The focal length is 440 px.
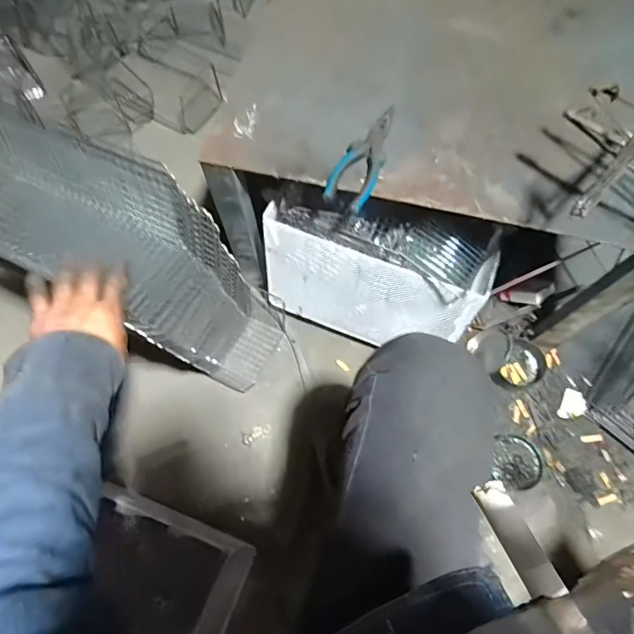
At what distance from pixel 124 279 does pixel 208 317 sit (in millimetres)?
273

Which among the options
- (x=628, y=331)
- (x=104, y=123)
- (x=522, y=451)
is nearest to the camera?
(x=522, y=451)

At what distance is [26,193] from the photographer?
677mm

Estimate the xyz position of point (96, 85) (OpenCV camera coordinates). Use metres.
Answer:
(-0.540, -0.565, 1.083)

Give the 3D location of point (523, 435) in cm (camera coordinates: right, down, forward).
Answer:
(38.3, 21.9, 82.4)

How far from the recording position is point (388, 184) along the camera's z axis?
23.50 inches

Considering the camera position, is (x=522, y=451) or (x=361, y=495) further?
(x=522, y=451)

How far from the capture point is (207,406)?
2.750 feet

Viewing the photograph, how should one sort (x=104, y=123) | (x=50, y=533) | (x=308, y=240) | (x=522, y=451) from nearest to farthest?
1. (x=50, y=533)
2. (x=308, y=240)
3. (x=522, y=451)
4. (x=104, y=123)

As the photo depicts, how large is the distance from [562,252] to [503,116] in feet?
1.577

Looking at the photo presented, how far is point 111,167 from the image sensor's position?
21.93 inches

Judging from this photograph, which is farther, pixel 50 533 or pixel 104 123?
pixel 104 123

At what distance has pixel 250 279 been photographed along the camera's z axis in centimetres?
93.5

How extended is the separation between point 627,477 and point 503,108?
68.2cm

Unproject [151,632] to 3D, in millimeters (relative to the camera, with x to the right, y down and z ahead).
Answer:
(-250, 476, 669)

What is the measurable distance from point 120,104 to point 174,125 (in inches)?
5.20

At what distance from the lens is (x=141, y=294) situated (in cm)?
56.4

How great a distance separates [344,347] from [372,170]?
1.298 ft

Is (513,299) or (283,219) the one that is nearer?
(283,219)

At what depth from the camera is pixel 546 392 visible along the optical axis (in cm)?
86.2

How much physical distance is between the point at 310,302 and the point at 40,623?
64.3 cm

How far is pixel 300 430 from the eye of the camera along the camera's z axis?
83.5 centimetres

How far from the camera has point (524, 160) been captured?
2.014ft
